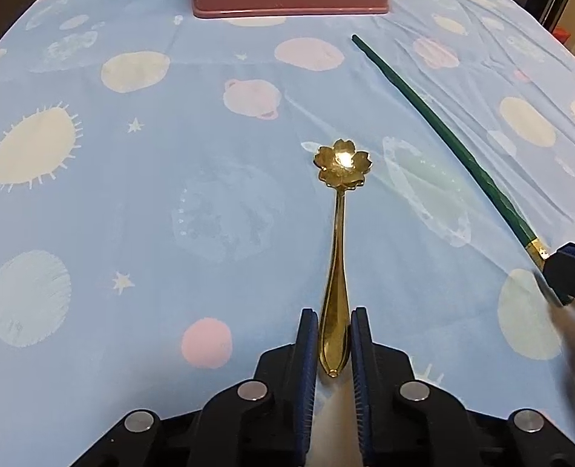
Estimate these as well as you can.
The point at 284,366 has a depth from the camera of 90 mm.
Comparing the gold spoon at 337,253 with the point at 158,86, the object at greater depth is the point at 158,86.
Relative to the camera, the point at 193,187 sits at a depth of 171 mm.
The camera sees the point at 124,373 at a depth of 123 mm.
The distance between the lens and the point at 368,62 is 243 mm.
The point at 306,130 lies at roughly 196 mm from the camera.
Measured point to point, the point at 124,373 and the point at 284,366 are 71 mm apart.
